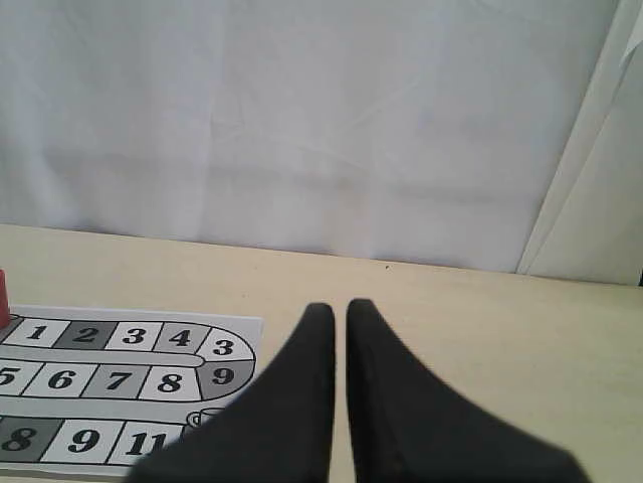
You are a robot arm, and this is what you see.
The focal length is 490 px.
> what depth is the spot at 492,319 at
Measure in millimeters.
I'd say 609 millimeters.
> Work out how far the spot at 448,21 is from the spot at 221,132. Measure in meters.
I'd say 0.326 meters.
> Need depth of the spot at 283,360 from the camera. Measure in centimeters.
I'd say 8.8 centimeters.
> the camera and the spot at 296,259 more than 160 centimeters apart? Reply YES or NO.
NO.
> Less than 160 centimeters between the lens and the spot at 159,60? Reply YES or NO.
YES.
